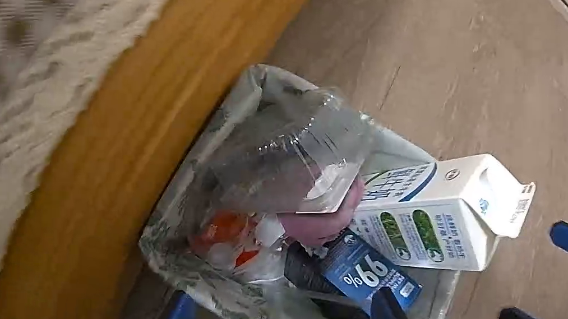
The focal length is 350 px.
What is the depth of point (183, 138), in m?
0.254
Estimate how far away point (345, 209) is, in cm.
29.1
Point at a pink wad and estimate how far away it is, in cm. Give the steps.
Position in the image: (336, 220)
Edge pixels: (287, 236), (359, 202)
Apparent span = sqrt((359 - 287)^2 + (236 - 202)^2) = 80 px
Actual span ≈ 7.0 cm
Distance from the camera = focal length * actual span / apparent span = 350 * 7.0 / 80 = 30.6 cm
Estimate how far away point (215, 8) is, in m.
0.157
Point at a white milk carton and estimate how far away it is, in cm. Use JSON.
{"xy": [442, 214], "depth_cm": 23.4}
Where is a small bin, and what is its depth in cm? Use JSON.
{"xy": [224, 298], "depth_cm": 29.2}
